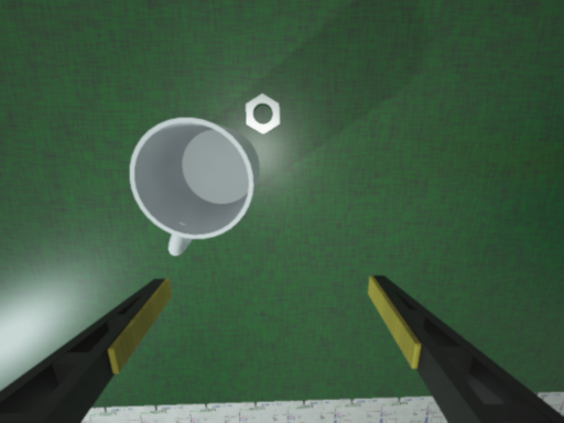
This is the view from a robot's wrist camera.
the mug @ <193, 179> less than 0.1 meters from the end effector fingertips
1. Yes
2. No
2
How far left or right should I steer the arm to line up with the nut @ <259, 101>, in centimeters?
Left: 1.5 centimeters.
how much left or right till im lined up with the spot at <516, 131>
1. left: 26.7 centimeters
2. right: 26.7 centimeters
2
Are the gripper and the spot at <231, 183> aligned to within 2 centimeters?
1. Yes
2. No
2
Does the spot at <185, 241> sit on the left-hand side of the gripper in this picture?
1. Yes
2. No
1
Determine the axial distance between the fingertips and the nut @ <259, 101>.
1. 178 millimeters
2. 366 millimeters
1
